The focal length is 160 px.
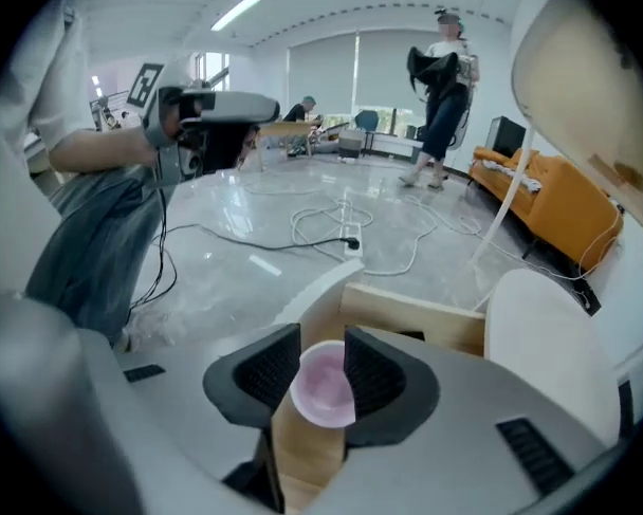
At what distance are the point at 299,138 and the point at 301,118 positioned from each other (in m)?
0.325

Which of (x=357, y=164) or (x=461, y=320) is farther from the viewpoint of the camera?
(x=357, y=164)

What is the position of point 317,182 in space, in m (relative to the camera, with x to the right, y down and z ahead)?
(-0.027, -0.540, 1.088)

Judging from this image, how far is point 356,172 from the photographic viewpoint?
1376mm

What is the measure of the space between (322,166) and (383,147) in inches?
76.22

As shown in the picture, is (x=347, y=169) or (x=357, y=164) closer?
(x=347, y=169)

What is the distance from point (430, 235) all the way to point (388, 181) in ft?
2.699

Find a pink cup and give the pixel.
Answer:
[322,386]

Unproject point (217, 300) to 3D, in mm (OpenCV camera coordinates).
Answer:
(-266, 114, 367)

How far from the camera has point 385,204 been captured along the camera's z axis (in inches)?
32.48

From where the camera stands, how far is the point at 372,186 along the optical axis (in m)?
1.075

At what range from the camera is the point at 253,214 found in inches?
27.97

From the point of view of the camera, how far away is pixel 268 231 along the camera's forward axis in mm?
602

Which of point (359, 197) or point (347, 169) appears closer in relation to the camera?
point (359, 197)

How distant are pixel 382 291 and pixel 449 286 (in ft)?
1.245

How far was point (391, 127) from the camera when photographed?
2.402m

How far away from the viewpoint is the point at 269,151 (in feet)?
9.144

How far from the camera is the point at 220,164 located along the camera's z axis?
0.171 m
